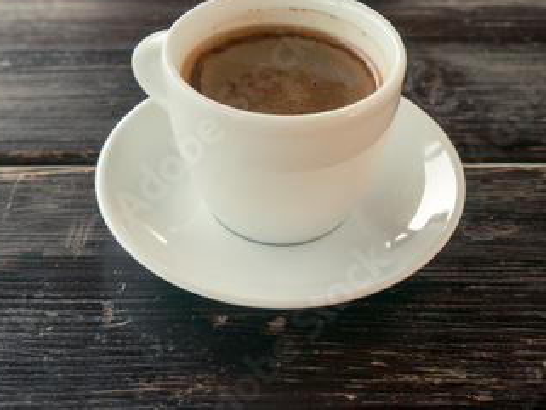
What is the distance between the white saucer at 288,269 and the saucer rim at 271,301, measured point to point, in mm?
29
camera to the white saucer distance pls
Answer in mm.
390
Hey, which is nearer the camera, the spot at 541,34 or the cup rim at 296,118?
cup rim at 296,118
What's the depth of the white coffee cup in this frame, in mm?
370
Where along the depth axis is the coffee, counting from the camera, in mm?
435
Is the saucer rim at 271,301 less than 200 millimetres out from the lens?
nope
